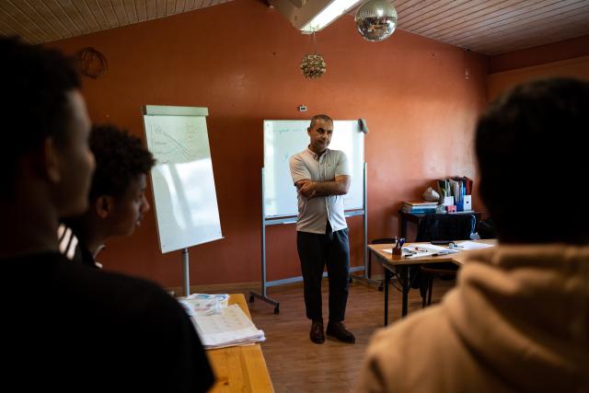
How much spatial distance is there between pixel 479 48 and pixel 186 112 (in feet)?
12.5

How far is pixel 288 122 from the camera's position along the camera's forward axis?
14.2 feet

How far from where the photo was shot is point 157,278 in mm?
4270

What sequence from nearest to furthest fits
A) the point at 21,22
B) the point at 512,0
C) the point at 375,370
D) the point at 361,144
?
the point at 375,370 → the point at 21,22 → the point at 512,0 → the point at 361,144

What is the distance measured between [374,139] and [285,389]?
123 inches

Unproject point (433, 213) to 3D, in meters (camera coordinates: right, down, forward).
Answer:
(1.41, 0.18, 4.38)

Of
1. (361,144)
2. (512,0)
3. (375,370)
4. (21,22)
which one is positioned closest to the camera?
(375,370)

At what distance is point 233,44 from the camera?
4359mm

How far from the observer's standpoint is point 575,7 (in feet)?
12.7

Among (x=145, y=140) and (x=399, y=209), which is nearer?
(x=145, y=140)

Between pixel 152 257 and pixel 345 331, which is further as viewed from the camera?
pixel 152 257

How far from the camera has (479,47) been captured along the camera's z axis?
206 inches

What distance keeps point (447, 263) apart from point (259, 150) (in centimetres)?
215

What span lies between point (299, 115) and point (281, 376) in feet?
8.99

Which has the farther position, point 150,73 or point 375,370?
point 150,73

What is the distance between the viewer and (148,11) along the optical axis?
3740 mm

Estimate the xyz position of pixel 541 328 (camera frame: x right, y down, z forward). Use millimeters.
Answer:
(267, 142, 465)

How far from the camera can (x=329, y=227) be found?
3.24 meters

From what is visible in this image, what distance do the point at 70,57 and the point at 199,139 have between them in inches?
120

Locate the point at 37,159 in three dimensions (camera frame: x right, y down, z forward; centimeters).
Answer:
(-29, -4, 49)

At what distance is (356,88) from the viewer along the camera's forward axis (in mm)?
4871

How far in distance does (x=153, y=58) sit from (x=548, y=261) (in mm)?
4187

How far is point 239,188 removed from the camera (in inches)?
175
